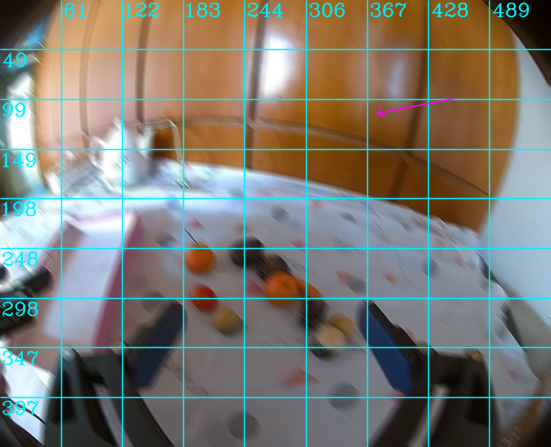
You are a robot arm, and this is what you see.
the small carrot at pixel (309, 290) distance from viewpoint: 25.7 cm.
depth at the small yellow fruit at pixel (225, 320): 20.7 cm.
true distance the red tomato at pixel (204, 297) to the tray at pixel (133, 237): 17.6 cm.
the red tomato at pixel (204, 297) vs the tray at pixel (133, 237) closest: The red tomato.
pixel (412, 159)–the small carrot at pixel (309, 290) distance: 43.0 cm.
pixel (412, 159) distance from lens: 41.2 cm.
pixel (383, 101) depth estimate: 35.3 cm.
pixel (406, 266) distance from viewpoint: 31.9 cm.
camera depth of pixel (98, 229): 30.9 cm.
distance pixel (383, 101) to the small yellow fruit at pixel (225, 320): 52.0 cm.
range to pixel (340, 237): 38.3 cm.
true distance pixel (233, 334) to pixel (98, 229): 33.2 cm.
